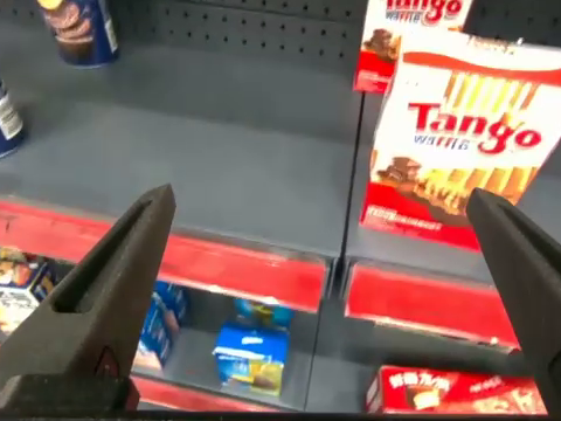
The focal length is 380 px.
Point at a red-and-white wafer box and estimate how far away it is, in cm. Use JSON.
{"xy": [486, 98], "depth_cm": 21.7}
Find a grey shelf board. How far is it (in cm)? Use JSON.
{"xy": [223, 124], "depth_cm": 39.5}
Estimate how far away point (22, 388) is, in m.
0.061
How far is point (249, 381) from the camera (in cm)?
58.3
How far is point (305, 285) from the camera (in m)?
0.299
